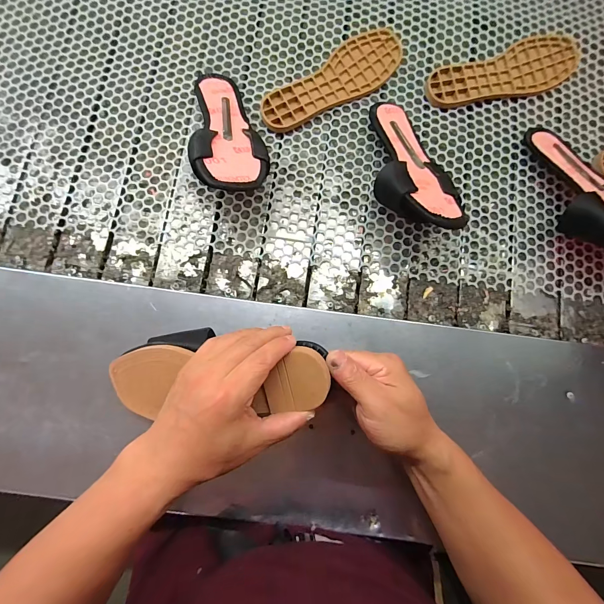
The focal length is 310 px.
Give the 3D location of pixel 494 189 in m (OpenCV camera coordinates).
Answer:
(0.268, -0.156, 0.426)

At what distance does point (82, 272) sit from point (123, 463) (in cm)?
26.8

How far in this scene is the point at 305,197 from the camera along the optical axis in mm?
414

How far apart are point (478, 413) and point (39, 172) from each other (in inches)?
24.92

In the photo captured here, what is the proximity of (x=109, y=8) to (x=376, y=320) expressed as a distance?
23.10 inches

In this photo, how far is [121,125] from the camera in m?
0.424

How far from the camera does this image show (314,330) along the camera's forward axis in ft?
1.185

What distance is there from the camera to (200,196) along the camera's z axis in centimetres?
41.0

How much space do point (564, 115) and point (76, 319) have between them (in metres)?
0.713

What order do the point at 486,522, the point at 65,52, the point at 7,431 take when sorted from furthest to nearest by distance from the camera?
1. the point at 65,52
2. the point at 7,431
3. the point at 486,522

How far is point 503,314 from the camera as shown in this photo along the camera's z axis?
399 millimetres

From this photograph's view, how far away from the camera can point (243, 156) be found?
36.2 centimetres

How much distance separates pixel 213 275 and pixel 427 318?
28.1 centimetres

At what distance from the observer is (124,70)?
0.435 m

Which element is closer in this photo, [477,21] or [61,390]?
[61,390]

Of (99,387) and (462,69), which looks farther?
(462,69)

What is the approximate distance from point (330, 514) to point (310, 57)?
60.3cm

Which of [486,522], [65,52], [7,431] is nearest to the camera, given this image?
[486,522]

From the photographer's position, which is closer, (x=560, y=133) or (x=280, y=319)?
(x=280, y=319)

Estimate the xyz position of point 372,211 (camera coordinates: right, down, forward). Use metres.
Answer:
(0.094, -0.122, 0.413)

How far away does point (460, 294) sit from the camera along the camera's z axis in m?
0.403

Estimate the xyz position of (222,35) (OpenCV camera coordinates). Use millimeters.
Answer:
(-116, -388, 445)

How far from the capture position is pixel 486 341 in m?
0.360
